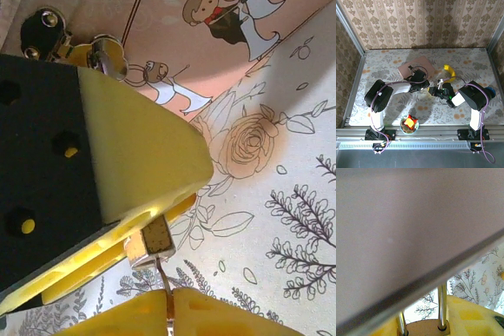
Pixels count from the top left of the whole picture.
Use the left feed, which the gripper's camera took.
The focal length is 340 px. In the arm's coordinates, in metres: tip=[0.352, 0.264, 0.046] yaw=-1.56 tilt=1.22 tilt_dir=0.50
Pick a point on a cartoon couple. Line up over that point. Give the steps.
Cartoon couple: at (233, 8)
Where the gripper would land: (169, 307)
Error right in the picture ~ 0.037 m
Error up in the picture ~ 0.093 m
Picture right, in the arm's axes = (cos(yaw), sin(yaw)) = (cos(-1.56), sin(-1.56)) = (0.011, -1.000)
Picture up, in the arm's axes = (-sin(yaw), cos(yaw)) = (1.000, 0.011)
Move = error right * picture right + error up * picture up = 0.037 * (0.011, -1.000) + 0.093 * (1.000, 0.011) = (0.093, -0.036) m
Target = tip + move = (0.352, 0.264) + (0.093, -0.036) = (0.445, 0.228) m
Distance to move = sqrt(0.093**2 + (-0.036)**2) = 0.100 m
Lined up to begin with (within 0.02 m)? 0.100 >= 0.02, so no
